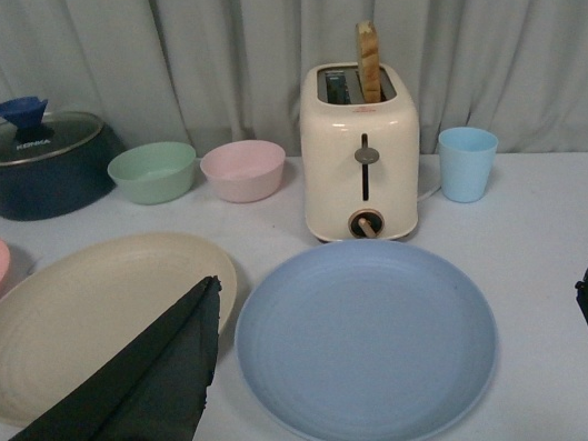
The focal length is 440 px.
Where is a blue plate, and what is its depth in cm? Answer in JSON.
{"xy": [365, 339], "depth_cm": 39.7}
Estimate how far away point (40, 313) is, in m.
0.422
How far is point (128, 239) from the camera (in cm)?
50.2
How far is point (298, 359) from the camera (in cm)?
37.8
